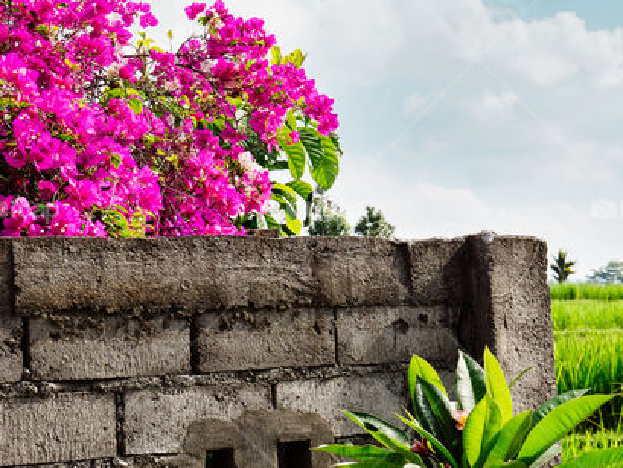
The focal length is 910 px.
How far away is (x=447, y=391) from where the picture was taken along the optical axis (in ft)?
7.74

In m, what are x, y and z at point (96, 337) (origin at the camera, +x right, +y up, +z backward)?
(-0.48, -0.23, -2.01)

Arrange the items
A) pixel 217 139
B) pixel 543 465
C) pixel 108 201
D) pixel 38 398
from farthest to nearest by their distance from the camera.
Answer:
pixel 217 139 > pixel 108 201 > pixel 543 465 > pixel 38 398

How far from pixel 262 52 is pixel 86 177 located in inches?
40.3

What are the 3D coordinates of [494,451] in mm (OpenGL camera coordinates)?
(397, -474, -1987)

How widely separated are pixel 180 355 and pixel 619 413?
5.92 meters

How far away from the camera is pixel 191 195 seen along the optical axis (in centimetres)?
328

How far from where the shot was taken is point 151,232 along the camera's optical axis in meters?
3.13

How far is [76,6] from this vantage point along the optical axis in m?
3.12

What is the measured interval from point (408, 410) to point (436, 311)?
28cm

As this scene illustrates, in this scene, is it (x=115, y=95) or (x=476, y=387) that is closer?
(x=476, y=387)

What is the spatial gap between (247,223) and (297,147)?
394 mm

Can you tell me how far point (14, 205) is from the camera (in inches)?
100.0

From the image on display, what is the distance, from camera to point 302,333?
2.22 meters

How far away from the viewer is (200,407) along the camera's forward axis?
2.09m

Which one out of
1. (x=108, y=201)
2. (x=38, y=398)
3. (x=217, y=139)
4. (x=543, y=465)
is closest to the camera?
(x=38, y=398)

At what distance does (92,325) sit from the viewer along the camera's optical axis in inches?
79.0

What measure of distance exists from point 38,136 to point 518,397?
154cm

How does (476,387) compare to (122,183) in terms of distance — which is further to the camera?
(122,183)

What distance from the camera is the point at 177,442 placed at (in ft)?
6.73

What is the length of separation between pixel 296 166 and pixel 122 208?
109 cm

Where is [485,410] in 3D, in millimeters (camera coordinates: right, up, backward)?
(372, -379, -1961)

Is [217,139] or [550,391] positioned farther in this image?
[217,139]
